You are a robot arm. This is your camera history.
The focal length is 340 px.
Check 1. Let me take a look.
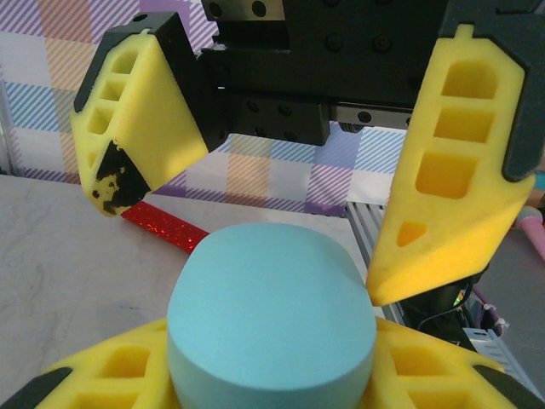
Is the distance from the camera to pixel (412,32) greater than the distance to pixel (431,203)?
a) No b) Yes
b)

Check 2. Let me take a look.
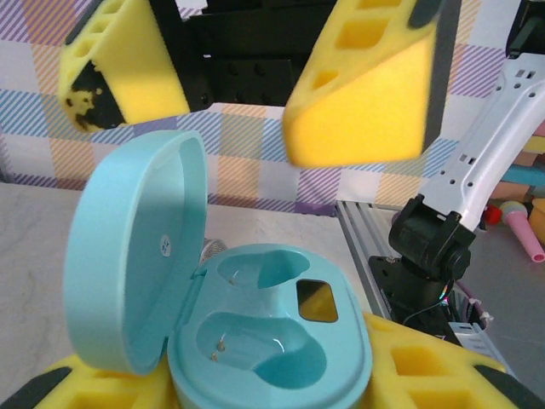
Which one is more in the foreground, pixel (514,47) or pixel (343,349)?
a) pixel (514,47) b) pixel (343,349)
b)

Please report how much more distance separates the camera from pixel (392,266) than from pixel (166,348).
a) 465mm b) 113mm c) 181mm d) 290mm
a)

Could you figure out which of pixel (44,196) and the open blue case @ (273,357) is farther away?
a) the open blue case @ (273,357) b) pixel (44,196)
b)

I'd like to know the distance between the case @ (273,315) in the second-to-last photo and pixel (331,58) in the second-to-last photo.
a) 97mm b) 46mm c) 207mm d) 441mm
a)

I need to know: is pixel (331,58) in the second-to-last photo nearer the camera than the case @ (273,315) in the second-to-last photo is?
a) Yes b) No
b)

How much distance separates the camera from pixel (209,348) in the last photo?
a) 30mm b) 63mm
b)

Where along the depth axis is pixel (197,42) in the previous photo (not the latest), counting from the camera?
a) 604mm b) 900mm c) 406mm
a)

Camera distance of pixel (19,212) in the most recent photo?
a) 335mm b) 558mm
b)

